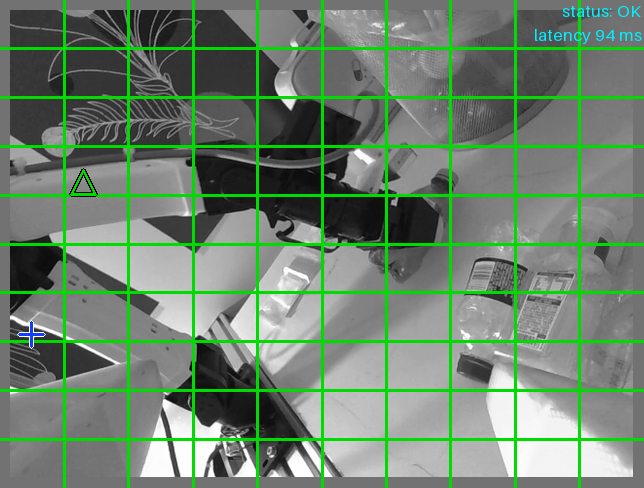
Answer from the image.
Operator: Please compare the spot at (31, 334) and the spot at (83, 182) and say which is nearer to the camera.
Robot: The spot at (83, 182)
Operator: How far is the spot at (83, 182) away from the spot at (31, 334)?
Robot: 0.536 m
